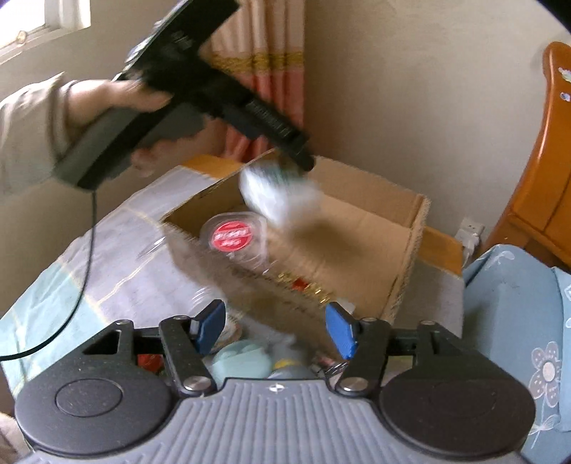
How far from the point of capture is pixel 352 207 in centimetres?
40.5

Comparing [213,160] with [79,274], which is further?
[213,160]

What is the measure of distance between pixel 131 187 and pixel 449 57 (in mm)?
963

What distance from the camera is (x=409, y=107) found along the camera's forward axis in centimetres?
67.0

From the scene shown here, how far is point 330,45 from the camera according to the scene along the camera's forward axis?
0.68 m

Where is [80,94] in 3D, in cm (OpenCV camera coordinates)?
(-14.5, -11.1, 13.2)

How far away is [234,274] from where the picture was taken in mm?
242

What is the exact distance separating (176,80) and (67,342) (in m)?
0.31

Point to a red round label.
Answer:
[232,234]

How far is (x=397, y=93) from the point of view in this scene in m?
0.67

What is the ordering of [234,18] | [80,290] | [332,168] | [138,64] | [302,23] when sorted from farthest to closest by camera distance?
1. [302,23]
2. [234,18]
3. [332,168]
4. [80,290]
5. [138,64]

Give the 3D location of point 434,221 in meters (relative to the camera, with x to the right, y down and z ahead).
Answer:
(0.572, -0.084, 0.842)

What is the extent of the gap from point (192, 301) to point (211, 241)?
7.3cm

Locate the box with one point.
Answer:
(410, 228)

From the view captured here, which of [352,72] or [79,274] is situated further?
[352,72]

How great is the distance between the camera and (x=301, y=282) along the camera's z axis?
245 mm

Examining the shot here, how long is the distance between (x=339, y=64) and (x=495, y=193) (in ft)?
2.17

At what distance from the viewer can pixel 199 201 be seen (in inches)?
12.32

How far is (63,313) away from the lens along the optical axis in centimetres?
26.0
